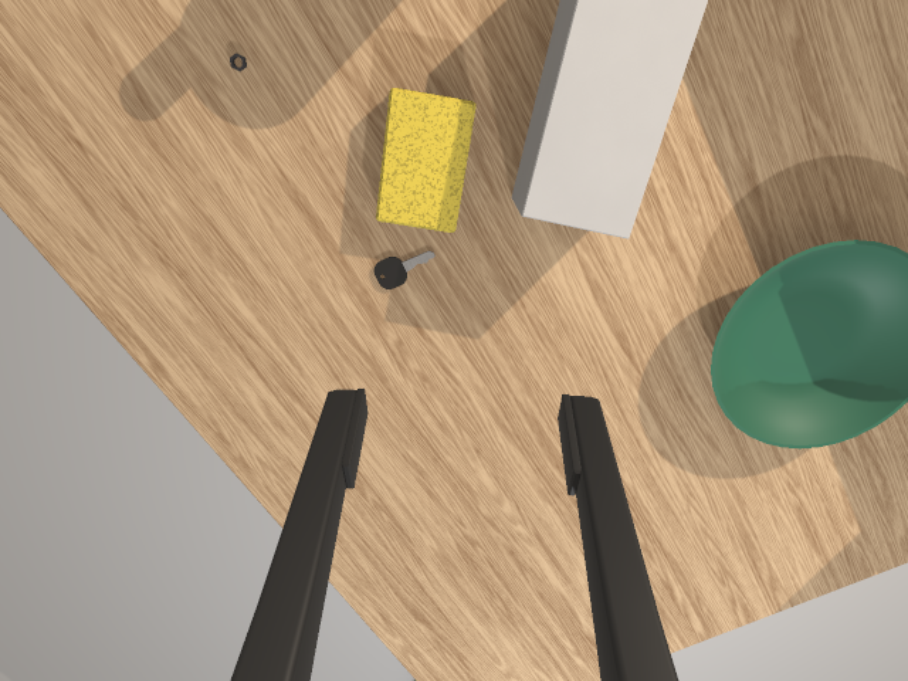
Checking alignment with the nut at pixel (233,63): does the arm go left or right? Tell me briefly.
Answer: Left.
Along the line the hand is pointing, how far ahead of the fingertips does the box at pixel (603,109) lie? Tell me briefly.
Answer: Close to 25.9 cm.
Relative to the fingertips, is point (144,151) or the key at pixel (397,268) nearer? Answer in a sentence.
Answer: The key at pixel (397,268) is the nearer one.
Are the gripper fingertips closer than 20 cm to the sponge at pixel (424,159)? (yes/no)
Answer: no
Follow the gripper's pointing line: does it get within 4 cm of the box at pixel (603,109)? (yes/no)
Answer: no
